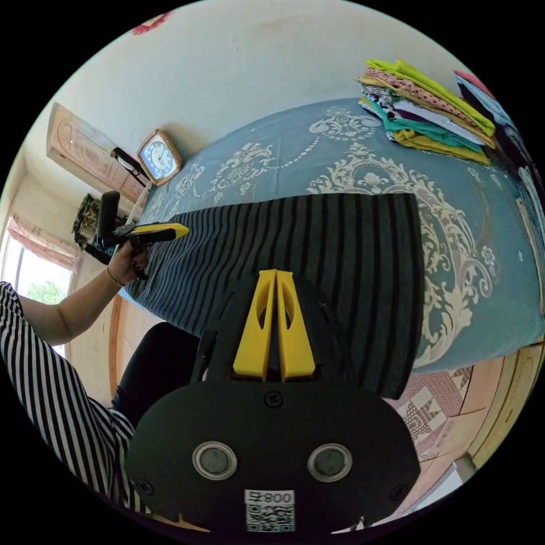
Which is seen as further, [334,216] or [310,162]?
[310,162]

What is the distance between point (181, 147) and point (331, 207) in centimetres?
123.9

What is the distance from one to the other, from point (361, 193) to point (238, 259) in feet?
0.99

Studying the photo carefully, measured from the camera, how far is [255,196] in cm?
41.7

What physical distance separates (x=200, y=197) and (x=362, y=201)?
0.60m

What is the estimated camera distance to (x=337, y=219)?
0.855 ft

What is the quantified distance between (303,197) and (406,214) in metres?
0.20

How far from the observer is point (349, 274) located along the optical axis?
23.1 cm

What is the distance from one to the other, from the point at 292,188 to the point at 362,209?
0.20m

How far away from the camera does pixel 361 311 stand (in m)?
0.21

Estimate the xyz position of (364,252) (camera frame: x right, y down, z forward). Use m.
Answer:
(0.142, -0.038, 0.228)

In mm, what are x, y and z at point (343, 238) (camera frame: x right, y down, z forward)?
(115, -65, 249)

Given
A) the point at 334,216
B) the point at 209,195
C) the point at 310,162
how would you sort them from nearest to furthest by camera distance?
the point at 334,216 → the point at 310,162 → the point at 209,195

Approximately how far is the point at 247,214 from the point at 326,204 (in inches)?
7.19

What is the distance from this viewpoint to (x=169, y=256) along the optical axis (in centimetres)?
48.8

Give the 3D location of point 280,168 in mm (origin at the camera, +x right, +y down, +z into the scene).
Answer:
(17, -322, 414)

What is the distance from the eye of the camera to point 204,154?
0.77m

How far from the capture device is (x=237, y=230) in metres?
0.36

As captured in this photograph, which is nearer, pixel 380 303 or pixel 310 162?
pixel 380 303

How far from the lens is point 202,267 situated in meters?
0.38

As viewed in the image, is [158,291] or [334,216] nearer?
[334,216]

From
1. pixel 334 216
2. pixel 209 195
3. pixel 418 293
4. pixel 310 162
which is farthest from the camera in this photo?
pixel 209 195

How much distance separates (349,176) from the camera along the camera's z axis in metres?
0.31
